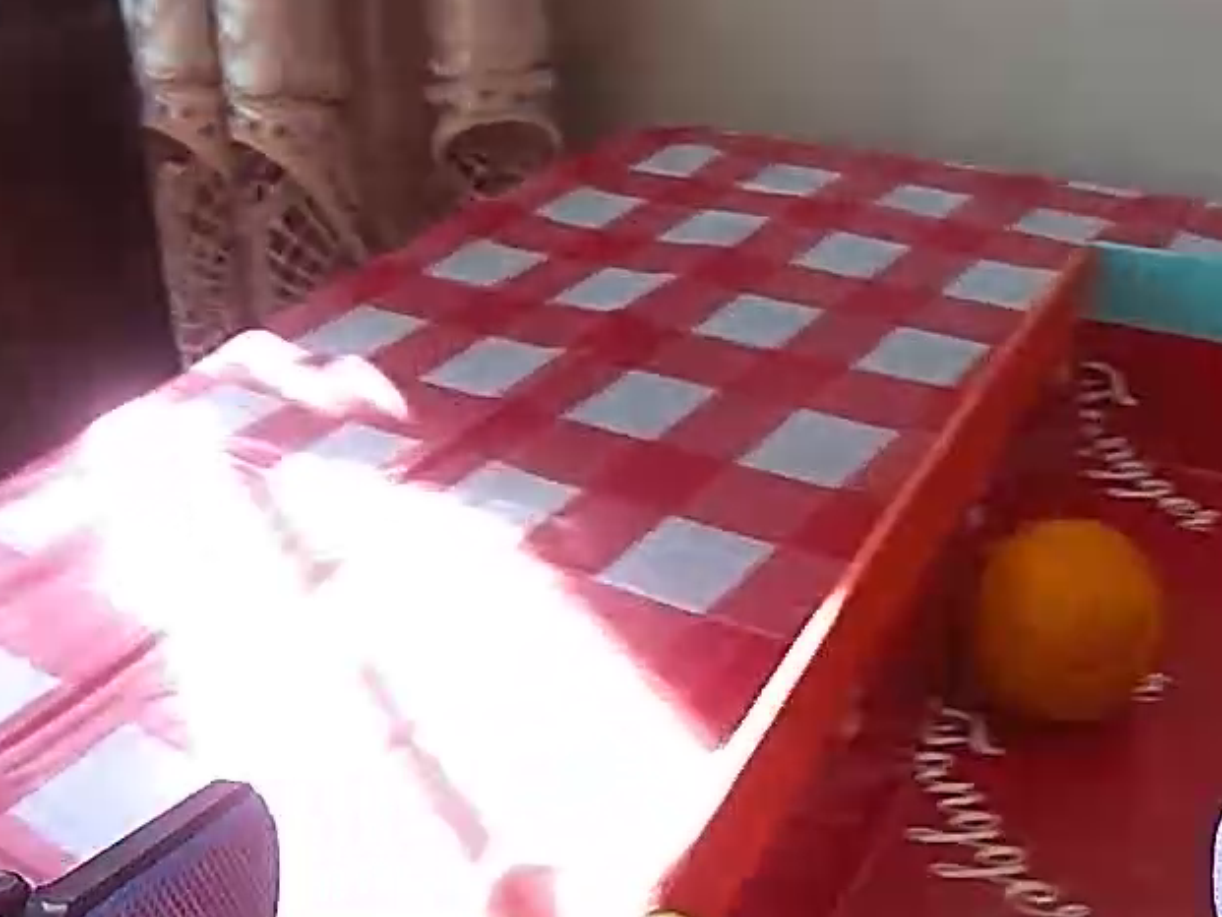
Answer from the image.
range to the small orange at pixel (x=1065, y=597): 10.3 in
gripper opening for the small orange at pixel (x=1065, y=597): 1.4 in
